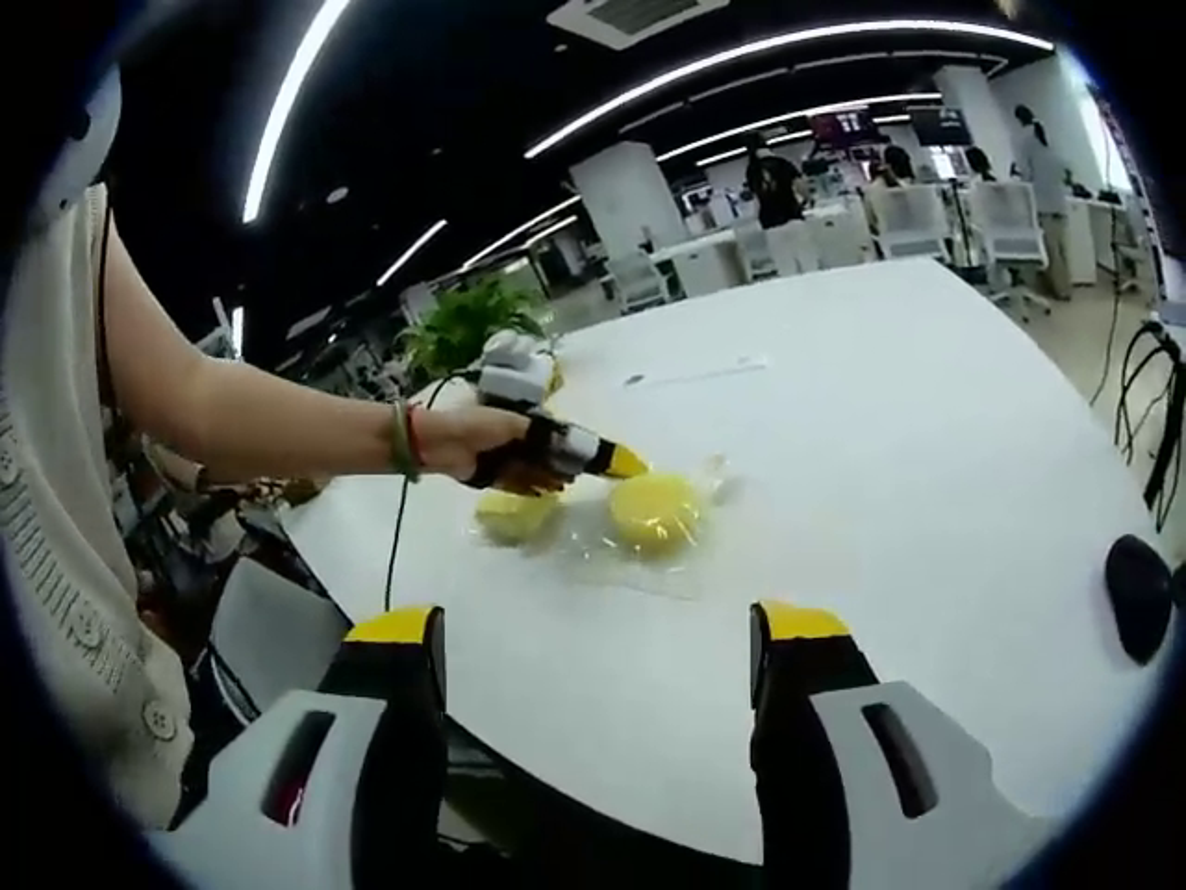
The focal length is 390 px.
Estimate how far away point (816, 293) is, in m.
0.751
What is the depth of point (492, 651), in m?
0.302
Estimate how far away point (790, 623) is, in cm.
8.5
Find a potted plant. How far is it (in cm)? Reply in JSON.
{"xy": [447, 342], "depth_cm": 92.4}
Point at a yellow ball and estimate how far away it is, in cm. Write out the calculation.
Pixel: (656, 505)
Edges: (612, 518), (699, 507)
Size in the image = √((699 − 612)² + (518 − 507)²) = 88 px
Physical size ≈ 7.6 cm
Distance from the camera = focal length × physical size / size in the image = 390 × 7.6 / 88 = 33.7 cm
